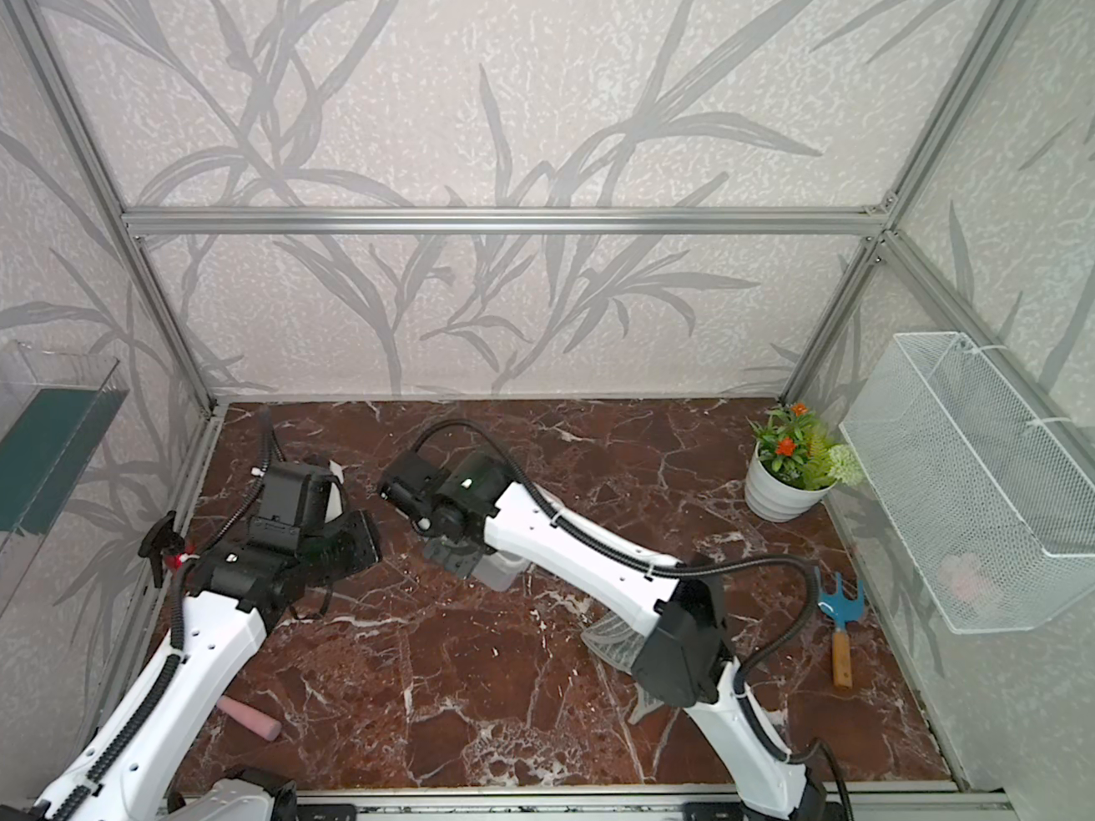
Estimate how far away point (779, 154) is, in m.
0.911
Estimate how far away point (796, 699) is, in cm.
86.0
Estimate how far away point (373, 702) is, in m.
0.859
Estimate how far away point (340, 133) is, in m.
0.881
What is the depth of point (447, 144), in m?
0.890
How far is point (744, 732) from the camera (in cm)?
59.7
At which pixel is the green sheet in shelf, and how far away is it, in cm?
(34, 478), 63.8 cm
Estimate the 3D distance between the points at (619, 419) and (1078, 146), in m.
0.705
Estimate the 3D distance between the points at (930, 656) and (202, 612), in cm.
99.9
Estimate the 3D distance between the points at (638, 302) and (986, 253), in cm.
48.0
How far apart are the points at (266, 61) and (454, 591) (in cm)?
78.9
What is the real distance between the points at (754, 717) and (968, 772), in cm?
49.5
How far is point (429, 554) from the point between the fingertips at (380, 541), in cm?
7.3
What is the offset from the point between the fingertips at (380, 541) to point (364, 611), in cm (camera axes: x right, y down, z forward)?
-4.8, 13.0, 15.4
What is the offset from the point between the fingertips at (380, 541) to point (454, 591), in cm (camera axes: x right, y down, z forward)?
9.1, 10.5, 17.4
